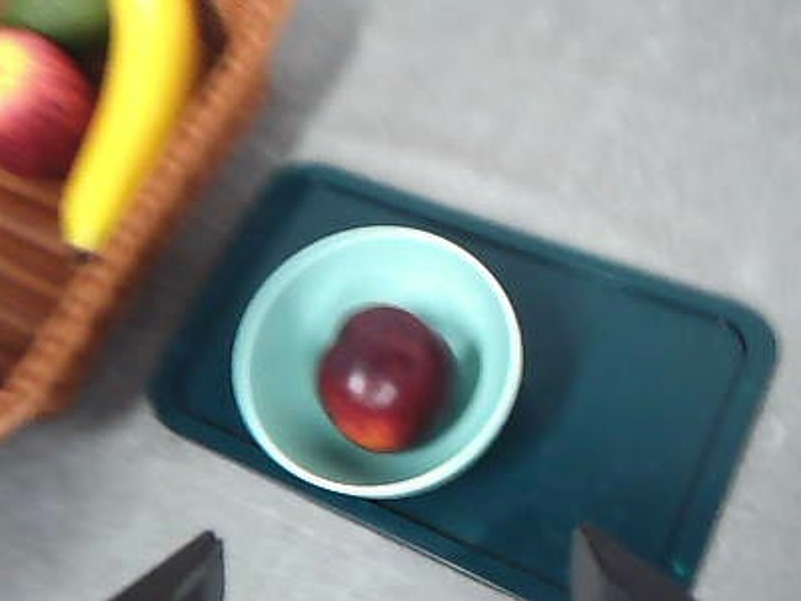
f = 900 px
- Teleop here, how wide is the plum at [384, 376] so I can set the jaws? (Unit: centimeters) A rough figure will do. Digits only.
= 5
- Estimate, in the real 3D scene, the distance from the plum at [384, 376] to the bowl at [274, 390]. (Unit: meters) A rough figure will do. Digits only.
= 0.06
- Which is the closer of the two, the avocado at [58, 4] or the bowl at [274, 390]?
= bowl
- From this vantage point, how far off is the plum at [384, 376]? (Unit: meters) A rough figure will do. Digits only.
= 0.37
